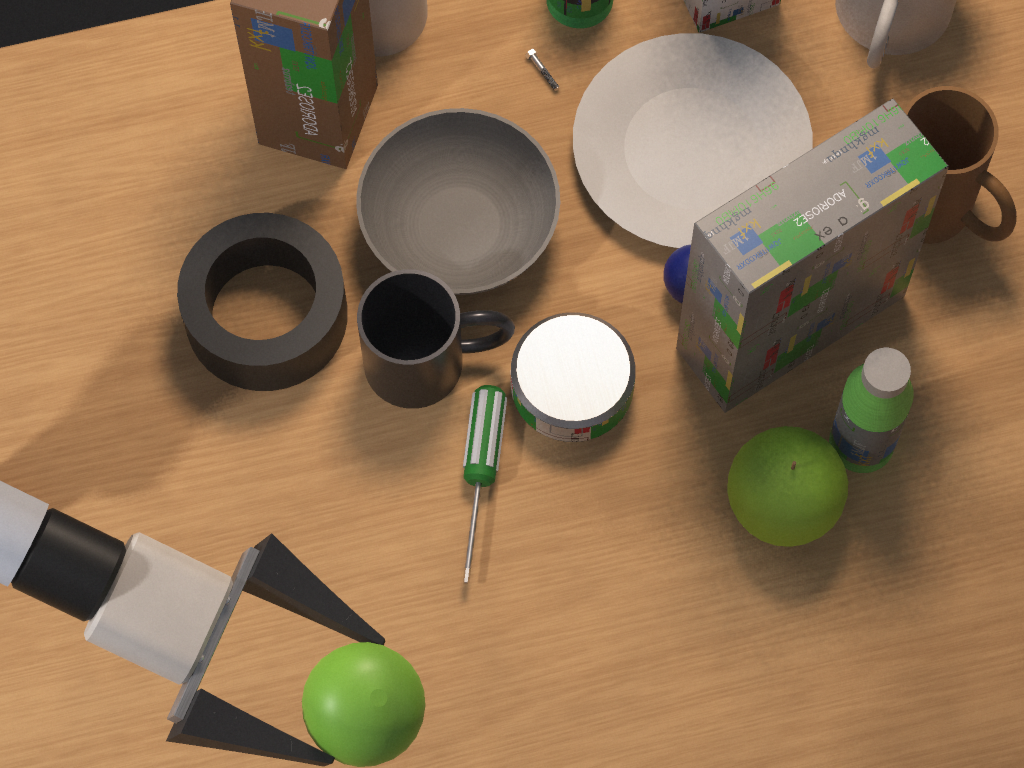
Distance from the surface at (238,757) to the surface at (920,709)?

As the crow flies, the surface at (920,709) to the surface at (238,757) is 0.5 m.

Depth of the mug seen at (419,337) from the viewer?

The image puts the mug seen at (419,337) at a depth of 1.9 m.

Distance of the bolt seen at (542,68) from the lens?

The camera is separated from the bolt seen at (542,68) by 1.9 m.

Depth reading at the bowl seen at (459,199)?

The bowl seen at (459,199) sits 1.9 m from the camera.

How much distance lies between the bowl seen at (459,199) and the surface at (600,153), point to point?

The segment joining the bowl seen at (459,199) and the surface at (600,153) has a length of 0.1 m.

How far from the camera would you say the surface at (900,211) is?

Measured from the camera, the surface at (900,211) is 1.7 m away.

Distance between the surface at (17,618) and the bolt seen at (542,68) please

Taking depth into account, the surface at (17,618) and the bolt seen at (542,68) are 0.5 m apart.

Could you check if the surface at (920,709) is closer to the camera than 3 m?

Yes

